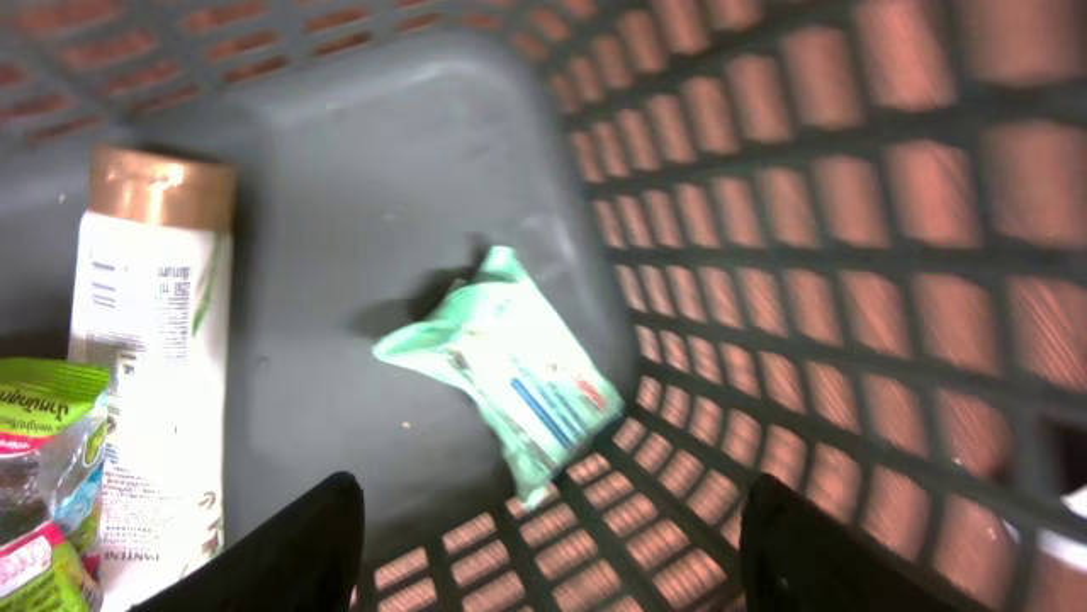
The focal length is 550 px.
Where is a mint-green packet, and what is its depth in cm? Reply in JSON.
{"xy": [493, 342], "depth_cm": 25.9}
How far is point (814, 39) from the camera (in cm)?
14.0
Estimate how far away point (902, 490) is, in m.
0.171
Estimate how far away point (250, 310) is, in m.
0.258
